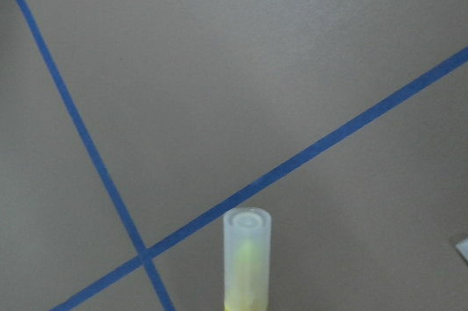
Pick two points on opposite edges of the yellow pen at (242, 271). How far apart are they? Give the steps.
Real size ≈ 1.7 cm
Edges: (223, 271), (269, 271)
Size in pixels = 269 − 223 = 46 px
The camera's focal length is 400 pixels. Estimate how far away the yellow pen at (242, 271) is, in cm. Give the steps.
Distance = focal length × real size / size in pixels = 400 × 1.7 / 46 = 14.8 cm
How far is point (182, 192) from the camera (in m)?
0.37
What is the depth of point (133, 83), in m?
0.40
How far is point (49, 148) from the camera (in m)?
0.42
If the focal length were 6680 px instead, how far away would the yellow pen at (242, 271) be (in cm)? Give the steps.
Distance = focal length × real size / size in pixels = 6680 × 1.7 / 46 = 246.9 cm
